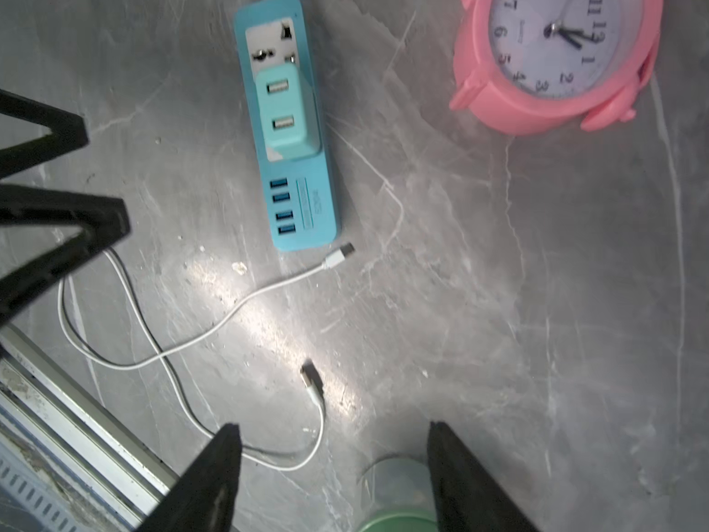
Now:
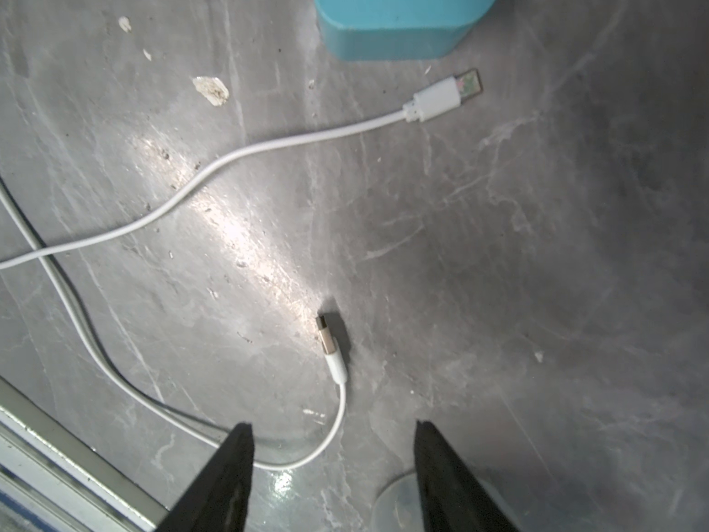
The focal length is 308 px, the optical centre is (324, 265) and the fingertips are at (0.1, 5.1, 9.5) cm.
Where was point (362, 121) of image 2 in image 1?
[306, 271]
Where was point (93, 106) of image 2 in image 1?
[188, 282]
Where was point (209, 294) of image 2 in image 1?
[244, 365]
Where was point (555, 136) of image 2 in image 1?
[393, 263]
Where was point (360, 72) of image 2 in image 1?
[302, 251]
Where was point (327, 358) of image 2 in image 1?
[308, 392]
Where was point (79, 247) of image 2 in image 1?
[179, 349]
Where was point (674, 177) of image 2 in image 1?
[454, 272]
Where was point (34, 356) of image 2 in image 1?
[151, 416]
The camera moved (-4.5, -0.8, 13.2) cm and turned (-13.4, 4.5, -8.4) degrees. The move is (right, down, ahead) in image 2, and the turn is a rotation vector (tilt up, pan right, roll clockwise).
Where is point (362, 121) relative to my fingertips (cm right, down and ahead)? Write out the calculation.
In image 1: (306, 271)
Lens distortion: small
Without the rotation = (306, 271) rotated by (13.4, -4.5, 8.4) degrees = (286, 193)
Disparity in x = 286 − 362 = -76 px
Pixels from centre = 286 − 324 = -38 px
Depth = (focal length × move right − pixels from centre × move ahead) / disparity = (308 × (-4.5) − (-38) × 13.2) / (-76) = (-1386 − (-501.6)) / (-76) = -884.4 / (-76) = 11.6 cm
Right of the camera ≈ 1.4 cm
Down from the camera ≈ -5.1 cm
From the fingertips = (right, down, depth) − fingertips = (1.4, -5.1, 11.6) − (0.1, 5.1, 9.5) = (1.3, -10.2, 2.1) cm
Would closing now pinch that exact spot? no
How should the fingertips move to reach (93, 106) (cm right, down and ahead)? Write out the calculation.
In image 1: (188, 282)
Lens distortion: small, but non-square pixels can throw off triangulation
Depth by eye ≈ 12.1 cm
Right of the camera ≈ -9.2 cm
Down from the camera ≈ -5.9 cm
From the fingertips = (right, down, depth) − fingertips = (-9.2, -5.9, 12.1) − (0.1, 5.1, 9.5) = (-9.3, -11.0, 2.6) cm
Would closing now pinch that exact spot? no
